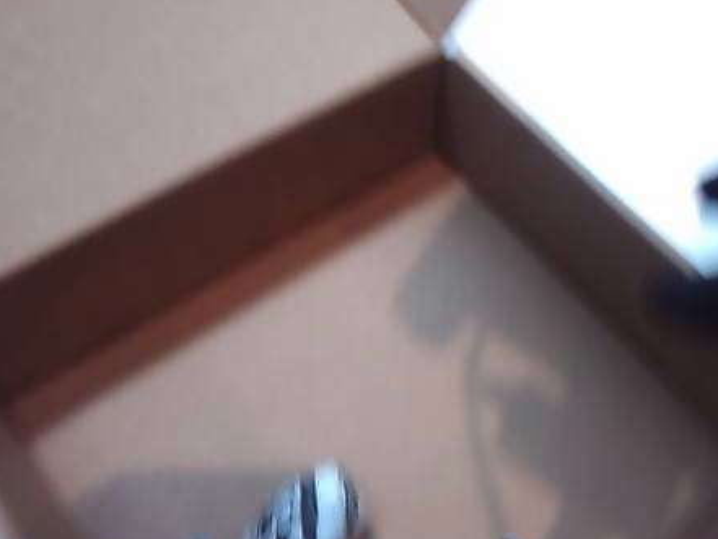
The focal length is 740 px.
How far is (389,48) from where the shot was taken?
275mm

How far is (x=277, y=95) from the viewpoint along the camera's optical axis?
0.26m

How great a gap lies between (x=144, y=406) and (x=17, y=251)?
72 mm

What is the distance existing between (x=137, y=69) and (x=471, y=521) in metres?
0.20

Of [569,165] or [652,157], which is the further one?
[652,157]

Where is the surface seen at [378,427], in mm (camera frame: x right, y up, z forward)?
(7, -57, 268)

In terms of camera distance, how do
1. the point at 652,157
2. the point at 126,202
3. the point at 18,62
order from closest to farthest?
the point at 126,202, the point at 18,62, the point at 652,157

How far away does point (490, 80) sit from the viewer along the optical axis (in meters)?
0.27

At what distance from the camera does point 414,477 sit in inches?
10.19

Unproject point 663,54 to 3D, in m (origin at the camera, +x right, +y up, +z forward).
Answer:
(0.147, 0.104, 0.349)

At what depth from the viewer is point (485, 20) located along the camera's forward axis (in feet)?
1.19

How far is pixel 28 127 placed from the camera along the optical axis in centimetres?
25.8

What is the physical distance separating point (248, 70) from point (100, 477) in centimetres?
15.1

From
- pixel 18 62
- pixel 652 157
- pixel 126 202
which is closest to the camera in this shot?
pixel 126 202

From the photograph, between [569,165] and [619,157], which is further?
[619,157]

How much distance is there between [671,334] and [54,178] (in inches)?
8.48

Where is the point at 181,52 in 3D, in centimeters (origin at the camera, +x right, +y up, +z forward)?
(-6.3, 7.7, 27.1)

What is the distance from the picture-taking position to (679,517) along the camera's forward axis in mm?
248

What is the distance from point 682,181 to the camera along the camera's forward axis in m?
0.31

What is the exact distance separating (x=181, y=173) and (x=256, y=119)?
0.105 feet

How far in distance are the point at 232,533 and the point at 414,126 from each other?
170 millimetres

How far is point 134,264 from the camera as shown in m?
0.27

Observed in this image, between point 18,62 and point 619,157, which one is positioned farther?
point 619,157
